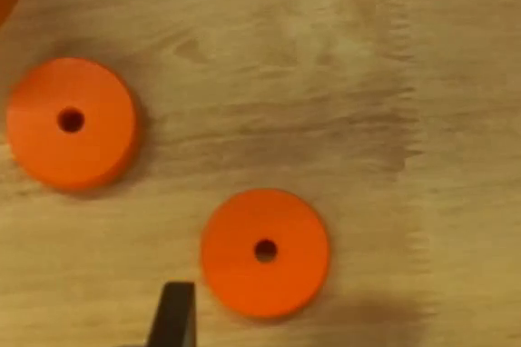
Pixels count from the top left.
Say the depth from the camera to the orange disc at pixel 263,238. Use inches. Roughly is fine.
7 in or so.
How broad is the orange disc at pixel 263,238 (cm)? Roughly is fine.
Around 4 cm across.
